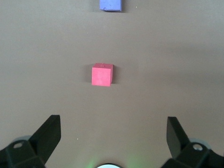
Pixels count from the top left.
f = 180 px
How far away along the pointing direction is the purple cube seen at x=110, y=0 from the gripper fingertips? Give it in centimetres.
approx. 38.2 cm

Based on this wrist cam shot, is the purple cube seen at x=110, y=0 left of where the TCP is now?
yep

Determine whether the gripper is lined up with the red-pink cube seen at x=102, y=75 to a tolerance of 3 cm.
nope

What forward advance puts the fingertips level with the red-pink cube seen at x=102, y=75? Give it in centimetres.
approx. 41.2 cm

